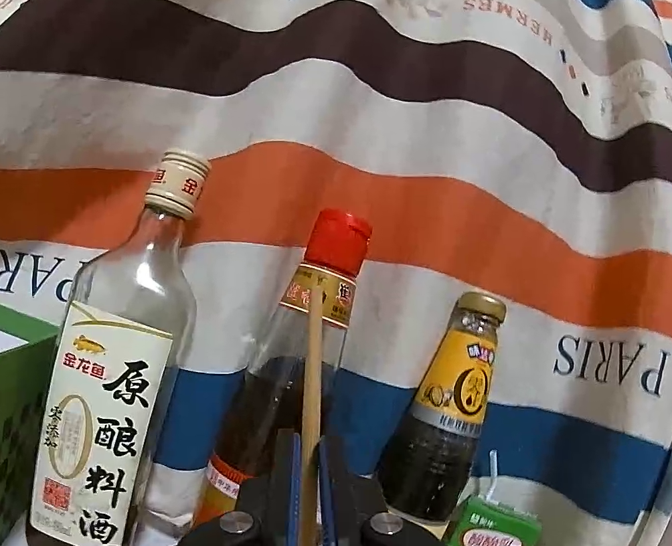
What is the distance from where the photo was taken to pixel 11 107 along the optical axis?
0.177 meters

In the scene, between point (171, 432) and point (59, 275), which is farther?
point (59, 275)

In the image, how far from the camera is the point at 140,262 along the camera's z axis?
19.7 centimetres

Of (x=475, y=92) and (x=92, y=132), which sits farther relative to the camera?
(x=475, y=92)

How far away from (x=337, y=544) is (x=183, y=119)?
0.291 m

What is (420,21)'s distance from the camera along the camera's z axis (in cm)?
30.1

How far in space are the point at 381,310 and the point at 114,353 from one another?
0.546 feet

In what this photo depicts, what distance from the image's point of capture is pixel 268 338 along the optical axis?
229mm

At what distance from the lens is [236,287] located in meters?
0.232

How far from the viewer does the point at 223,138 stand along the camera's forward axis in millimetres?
269

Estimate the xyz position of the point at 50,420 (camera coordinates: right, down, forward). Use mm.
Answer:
(-149, 72, 166)

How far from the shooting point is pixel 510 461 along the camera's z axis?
301 mm

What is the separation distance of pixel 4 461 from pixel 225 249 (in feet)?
0.581

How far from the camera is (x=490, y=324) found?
0.253 metres

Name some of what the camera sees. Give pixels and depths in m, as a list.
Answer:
- striped cloth (306, 90): 0.248 m

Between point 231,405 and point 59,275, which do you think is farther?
point 59,275

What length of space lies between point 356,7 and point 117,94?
0.180 meters

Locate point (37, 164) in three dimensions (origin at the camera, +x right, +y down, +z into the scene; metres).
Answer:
(-0.191, -0.080, 0.212)
